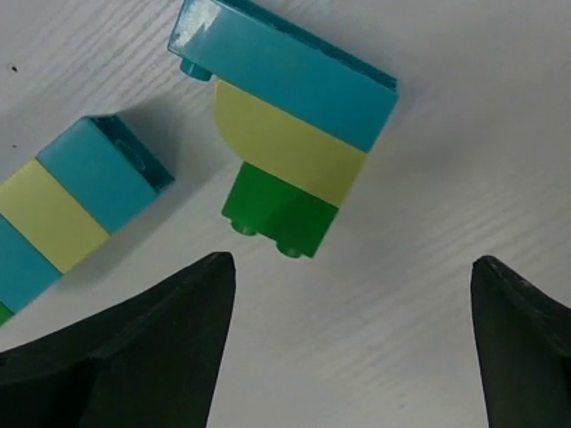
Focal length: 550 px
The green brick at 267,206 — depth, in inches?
6.4
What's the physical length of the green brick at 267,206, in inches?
1.2
